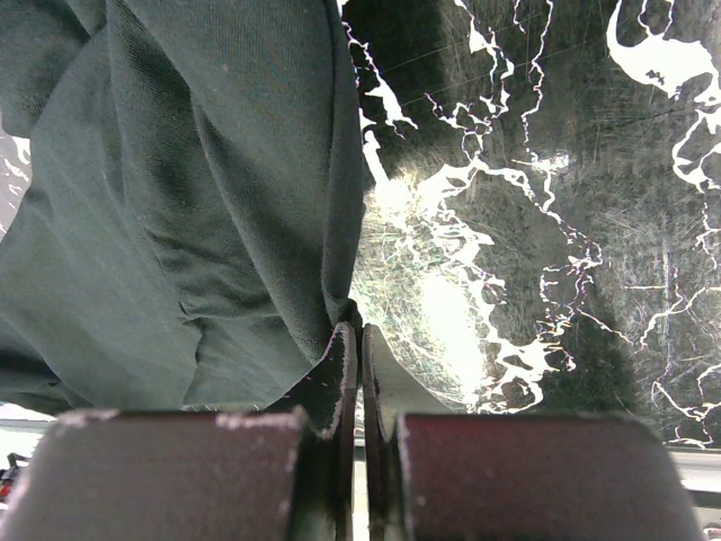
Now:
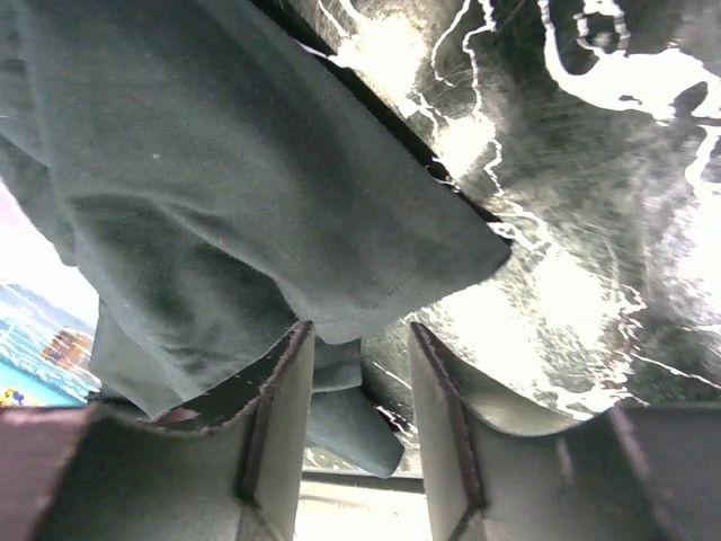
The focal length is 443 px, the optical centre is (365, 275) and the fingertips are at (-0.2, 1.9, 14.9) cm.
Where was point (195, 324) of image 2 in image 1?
[192, 213]
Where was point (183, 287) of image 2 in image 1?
[192, 167]
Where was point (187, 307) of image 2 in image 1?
[190, 191]
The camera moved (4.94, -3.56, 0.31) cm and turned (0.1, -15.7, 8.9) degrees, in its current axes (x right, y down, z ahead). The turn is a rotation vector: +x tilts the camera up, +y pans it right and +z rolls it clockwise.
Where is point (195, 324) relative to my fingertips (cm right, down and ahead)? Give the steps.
In image 1: (192, 213)
Lens distortion: small
Corrected for the turn = (192, 213) rotated by (-0.1, 15.7, -8.9) degrees = (314, 235)
Disparity in x = 314 - 195 = 119 px
Pixels from centre = 314 - 365 = -51 px
Depth = (focal length * move right - pixels from centre * move ahead) / disparity = (443 * 4.94 - (-51) * 0.31) / 119 = (2188.42 - (-15.81)) / 119 = 2204.23 / 119 = 18.5 cm
Right of the camera = (x - centre x) * depth / focal length = (195 - 365) * 18.5 / 443 = -7.1 cm
Down from the camera = (y - centre y) * depth / focal length = (324 - 275) * 18.5 / 443 = 2.0 cm
From the fingertips = (right, down, depth) - fingertips = (-7.1, 2.0, 18.5) - (-0.2, 1.9, 14.9) = (-6.9, 0.1, 3.6) cm
Between the fingers? no
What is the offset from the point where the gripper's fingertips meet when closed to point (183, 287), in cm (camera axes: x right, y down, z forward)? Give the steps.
In image 1: (192, 167)
Lens distortion: small
Corrected for the turn = (192, 167) rotated by (-0.1, 15.7, -8.9) degrees = (308, 192)
Disparity in x = 308 - 183 = 125 px
Pixels from centre = 308 - 365 = -57 px
Depth = (focal length * move right - pixels from centre * move ahead) / disparity = (443 * 4.94 - (-57) * 0.31) / 125 = (2188.42 - (-17.67)) / 125 = 2206.09 / 125 = 17.6 cm
Right of the camera = (x - centre x) * depth / focal length = (183 - 365) * 17.6 / 443 = -7.2 cm
Down from the camera = (y - centre y) * depth / focal length = (287 - 275) * 17.6 / 443 = 0.5 cm
From the fingertips = (right, down, depth) - fingertips = (-7.2, 0.5, 17.6) - (-0.2, 1.9, 14.9) = (-7.0, -1.4, 2.7) cm
Between the fingers? no
